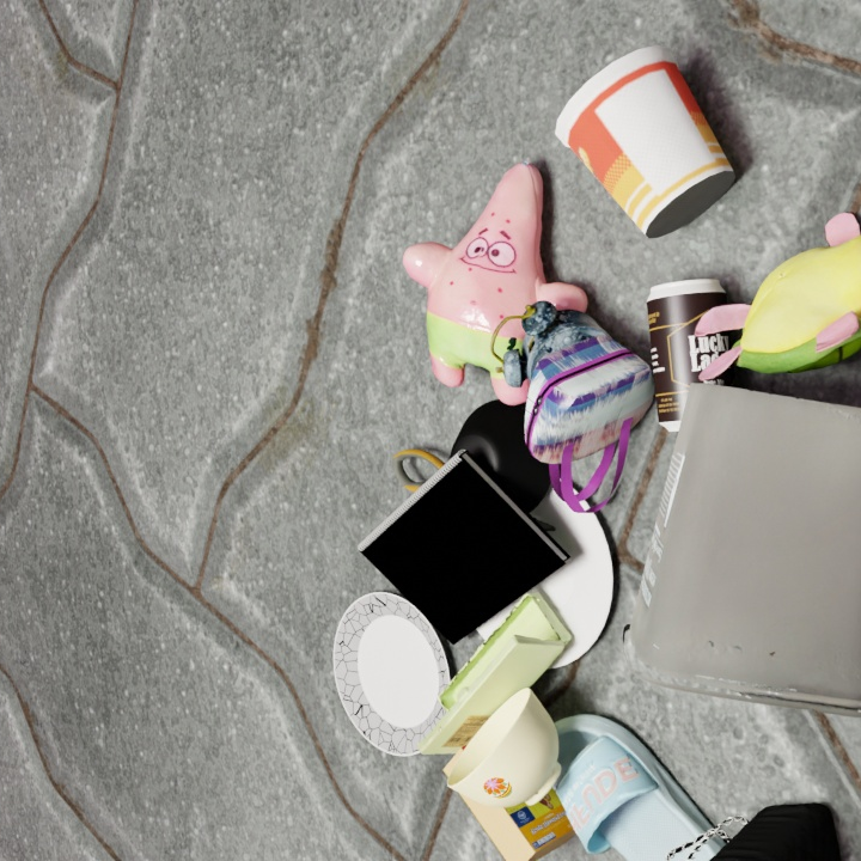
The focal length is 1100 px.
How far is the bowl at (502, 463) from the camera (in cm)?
109.9
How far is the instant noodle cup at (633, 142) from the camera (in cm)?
96.2
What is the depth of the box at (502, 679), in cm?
113.0
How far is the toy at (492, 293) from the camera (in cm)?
108.6
